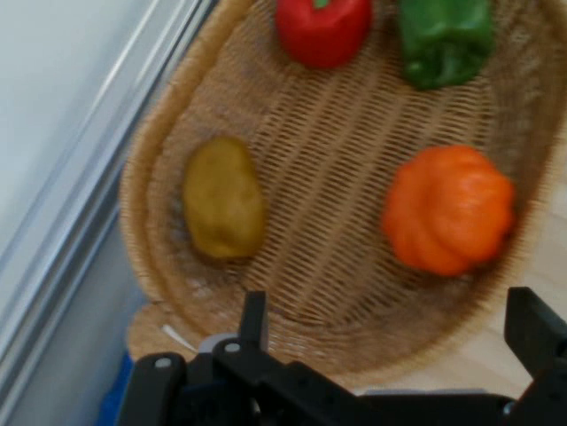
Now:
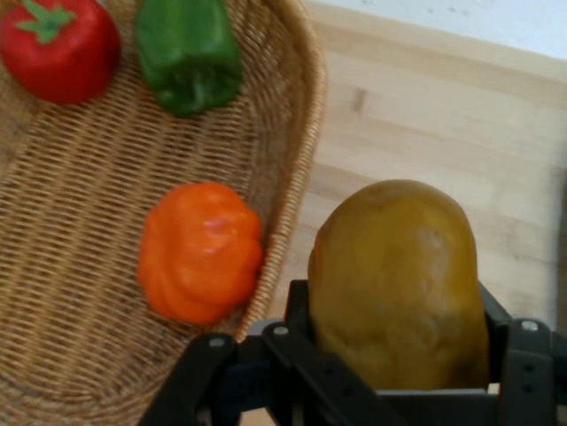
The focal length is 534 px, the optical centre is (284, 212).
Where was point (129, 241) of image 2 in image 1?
[364, 196]
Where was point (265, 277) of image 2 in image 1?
[521, 238]
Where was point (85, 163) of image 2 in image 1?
[328, 123]
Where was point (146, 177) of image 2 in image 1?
[382, 141]
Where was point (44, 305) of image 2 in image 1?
[287, 239]
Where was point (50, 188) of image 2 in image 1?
[296, 140]
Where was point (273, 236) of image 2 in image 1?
[531, 202]
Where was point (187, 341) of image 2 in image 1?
[413, 292]
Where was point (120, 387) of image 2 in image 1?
[350, 320]
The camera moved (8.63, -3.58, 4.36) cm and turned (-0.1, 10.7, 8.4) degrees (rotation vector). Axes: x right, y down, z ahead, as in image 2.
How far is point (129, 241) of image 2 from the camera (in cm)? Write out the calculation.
Match in image 1: (364, 196)
Lens distortion: small
Without the rotation = (364, 196) rotated by (0.1, -10.7, -8.4) degrees = (261, 191)
Parallax in x = 261 - 129 = 132 px
Pixels from centre = 261 - 284 = -23 px
Depth = (focal length * move right - pixels from centre * move ahead) / parallax = (534 * 8.63 - (-23) * 4.36) / 132 = (4608.42 - (-100.28)) / 132 = 4708.7 / 132 = 35.7 cm
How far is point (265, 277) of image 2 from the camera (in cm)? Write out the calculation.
Match in image 1: (521, 238)
Lens distortion: small
Without the rotation = (521, 238) rotated by (0.1, -10.7, -8.4) degrees = (411, 210)
Parallax in x = 411 - 265 = 146 px
Pixels from centre = 411 - 284 = 127 px
Depth = (focal length * move right - pixels from centre * move ahead) / parallax = (534 * 8.63 - 127 * 4.36) / 146 = (4608.42 - 553.72) / 146 = 4054.7 / 146 = 27.8 cm
